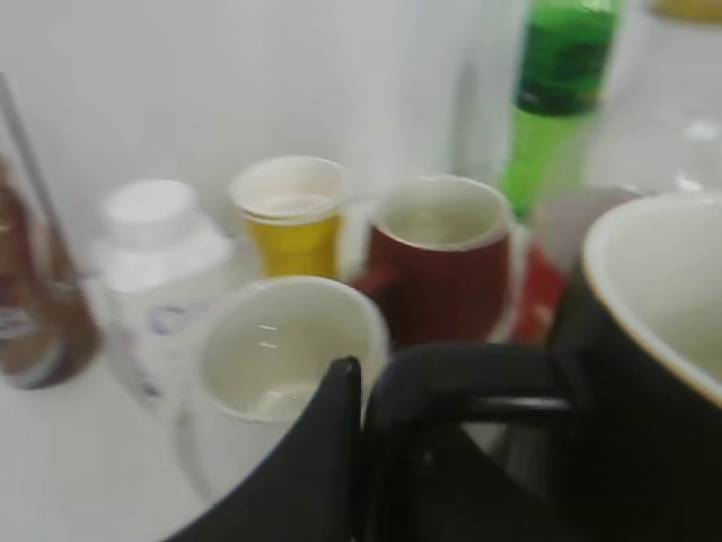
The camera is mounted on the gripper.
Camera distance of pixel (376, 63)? about 41.2 centimetres
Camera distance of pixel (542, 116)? about 36.5 centimetres
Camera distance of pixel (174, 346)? about 27.0 centimetres
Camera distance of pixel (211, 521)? about 6.4 centimetres
